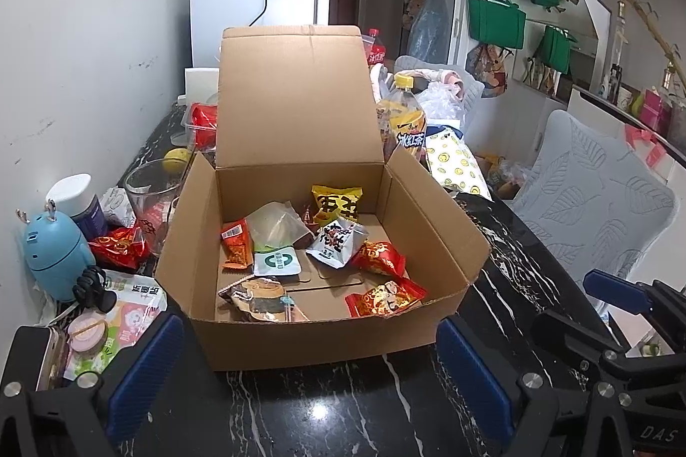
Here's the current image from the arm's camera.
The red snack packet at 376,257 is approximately 4 centimeters in width.
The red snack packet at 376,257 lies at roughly 34 centimeters from the camera.
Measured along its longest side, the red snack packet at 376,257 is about 6 centimeters.
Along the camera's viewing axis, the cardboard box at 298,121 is 40 centimeters out.
